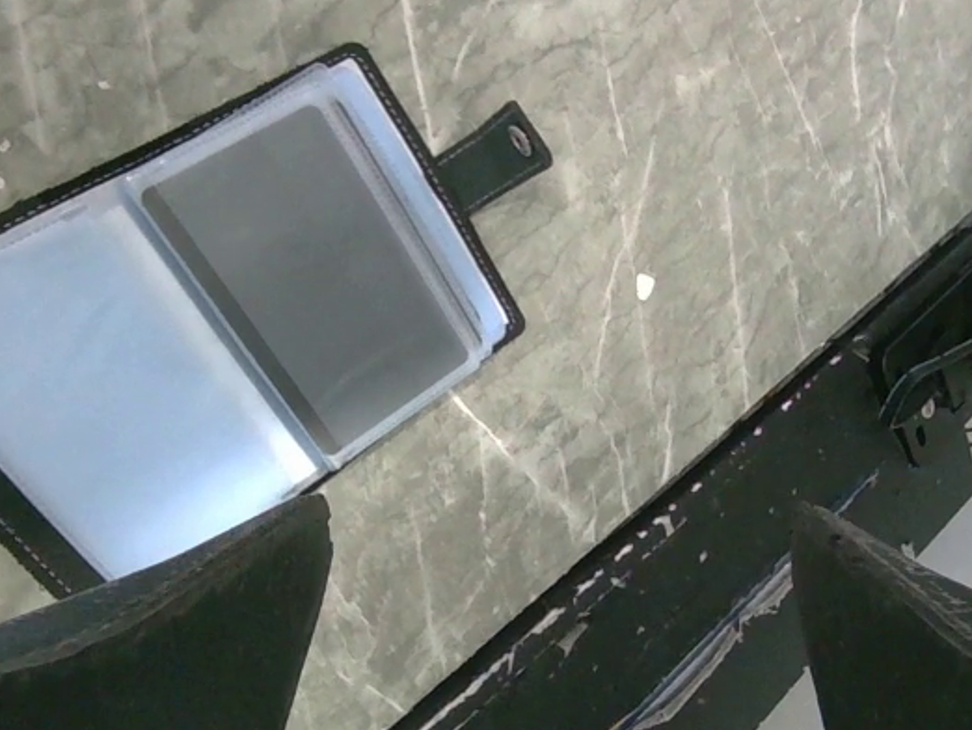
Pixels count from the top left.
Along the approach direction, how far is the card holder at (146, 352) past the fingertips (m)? 0.064m
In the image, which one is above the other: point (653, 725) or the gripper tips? the gripper tips
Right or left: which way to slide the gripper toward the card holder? left
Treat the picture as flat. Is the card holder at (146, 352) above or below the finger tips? above
